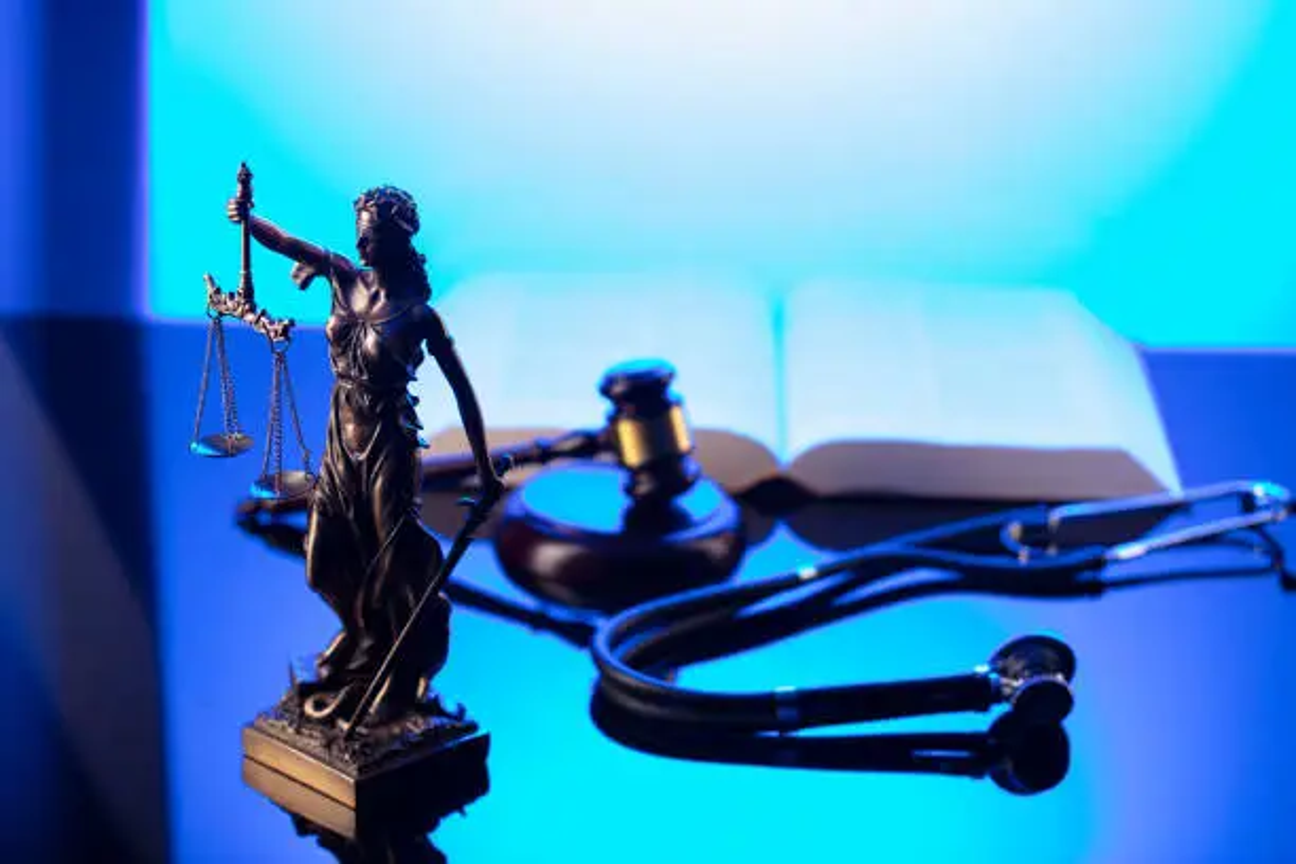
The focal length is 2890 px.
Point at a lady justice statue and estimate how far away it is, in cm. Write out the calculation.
Position in the image: (367, 498)
Opposite edges: (354, 790), (367, 193)
Span in the image = √((367 − 354)² + (790 − 193)²) = 597 px
True span ≈ 20.4 cm
Depth = focal length × true span / span in the image = 2890 × 20.4 / 597 = 98.8 cm
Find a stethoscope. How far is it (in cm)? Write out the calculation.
Position in the image: (884, 583)
Opposite edges: (257, 532), (1273, 541)
Span in the image = √((1273 − 257)² + (541 − 532)²) = 1016 px
True span ≈ 42.1 cm
Depth = focal length × true span / span in the image = 2890 × 42.1 / 1016 = 119.8 cm
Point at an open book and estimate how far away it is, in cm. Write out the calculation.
Position in the image: (822, 384)
Opposite edges: (428, 365), (1159, 416)
Span in the image = √((1159 − 428)² + (416 − 365)²) = 733 px
True span ≈ 36.2 cm
Depth = focal length × true span / span in the image = 2890 × 36.2 / 733 = 142.7 cm
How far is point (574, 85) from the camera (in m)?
1.81
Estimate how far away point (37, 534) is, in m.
1.28
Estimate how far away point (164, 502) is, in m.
1.33
